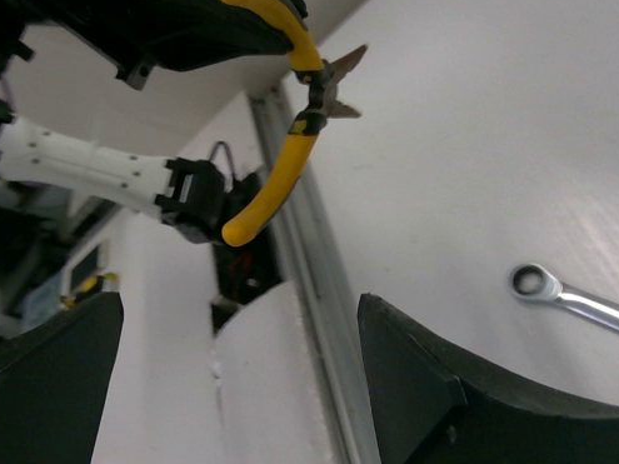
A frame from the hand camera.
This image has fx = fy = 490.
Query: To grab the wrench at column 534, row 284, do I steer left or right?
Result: The answer is right.
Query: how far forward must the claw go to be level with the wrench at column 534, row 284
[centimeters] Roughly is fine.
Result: About 15 centimeters along the axis.
